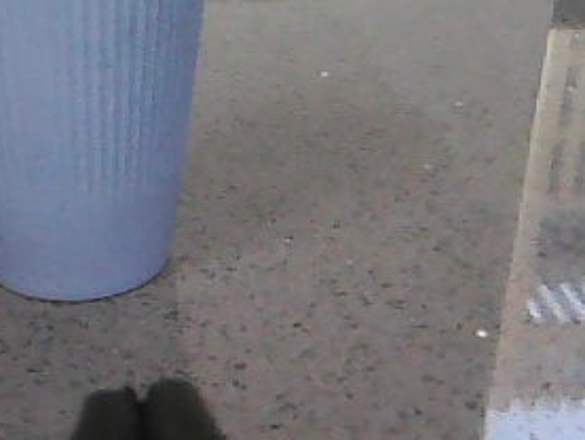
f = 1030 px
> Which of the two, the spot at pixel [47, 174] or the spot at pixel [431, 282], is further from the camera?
The spot at pixel [431, 282].
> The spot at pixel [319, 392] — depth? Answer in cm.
25.5 centimetres.
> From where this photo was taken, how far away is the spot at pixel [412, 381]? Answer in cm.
26.2 centimetres.
